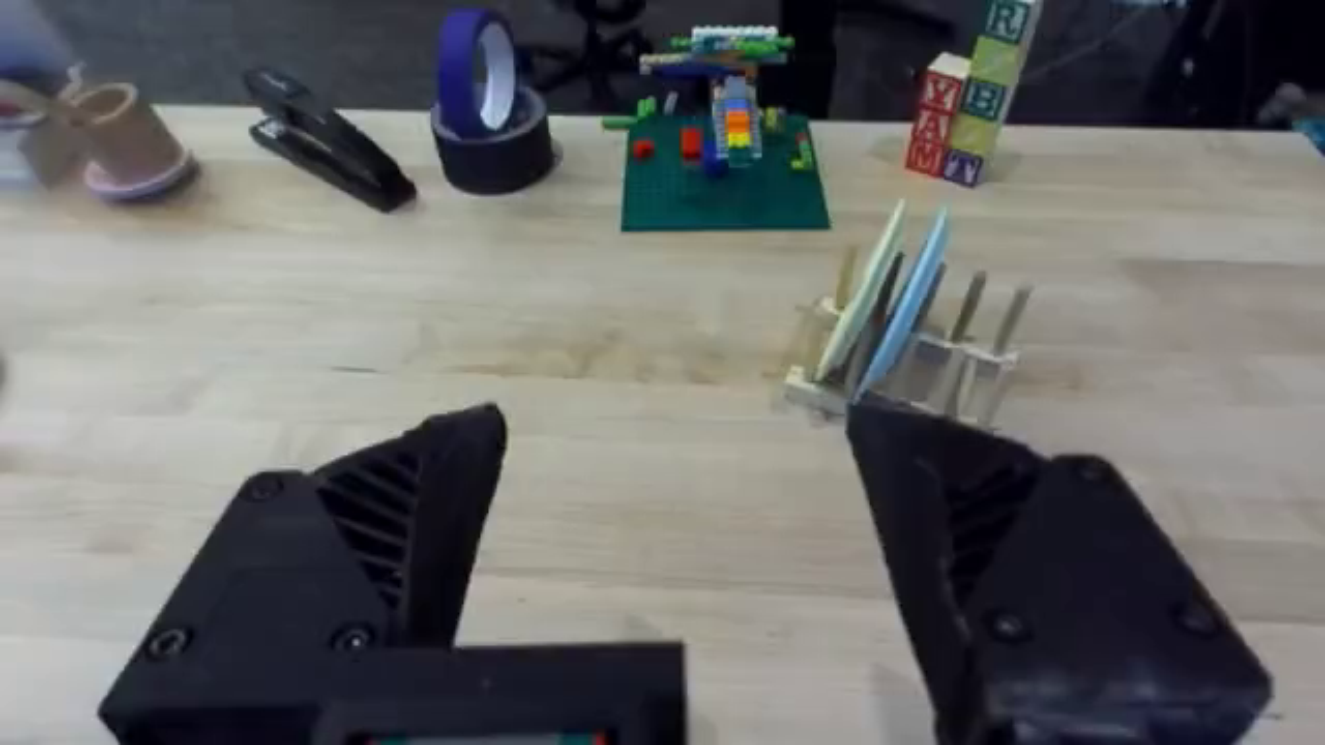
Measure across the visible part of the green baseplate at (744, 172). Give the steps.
Real size ≈ 15.7 cm
Edges: (626, 172), (816, 172)
Apparent size = 816 - 626 = 190 px
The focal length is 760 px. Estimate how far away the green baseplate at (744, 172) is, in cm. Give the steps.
Distance from the camera = focal length · real size / apparent size = 760 · 15.7 / 190 = 62.8 cm
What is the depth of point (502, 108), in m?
0.62
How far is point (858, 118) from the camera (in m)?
2.23
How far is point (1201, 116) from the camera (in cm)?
210.3
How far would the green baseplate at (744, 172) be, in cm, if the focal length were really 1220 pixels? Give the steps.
Distance from the camera = focal length · real size / apparent size = 1220 · 15.7 / 190 = 100.8 cm
